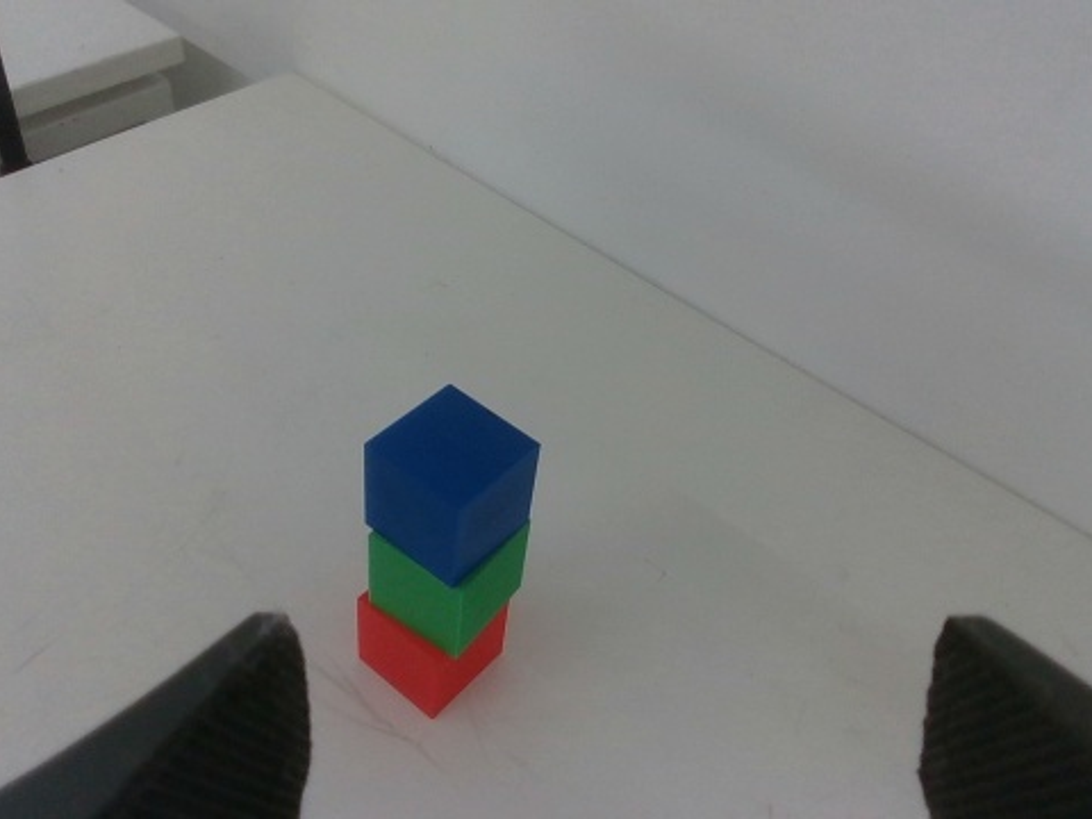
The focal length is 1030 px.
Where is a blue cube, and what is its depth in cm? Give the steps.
Position in the image: (449, 458)
Opposite edges: (382, 430), (514, 531)
Size in the image = sqrt((514 - 382)^2 + (531 - 430)^2) = 166 px
Actual size: about 7.1 cm
Distance = focal length * actual size / size in the image = 1030 * 7.1 / 166 = 44.1 cm
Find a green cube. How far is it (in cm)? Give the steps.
Position in the image: (440, 610)
Opposite edges: (369, 597), (517, 588)
Size in the image = sqrt((517 - 369)^2 + (597 - 588)^2) = 148 px
Actual size: about 6.6 cm
Distance = focal length * actual size / size in the image = 1030 * 6.6 / 148 = 45.9 cm
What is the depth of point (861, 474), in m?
0.640
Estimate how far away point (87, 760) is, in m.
0.082
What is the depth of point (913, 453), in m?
0.661
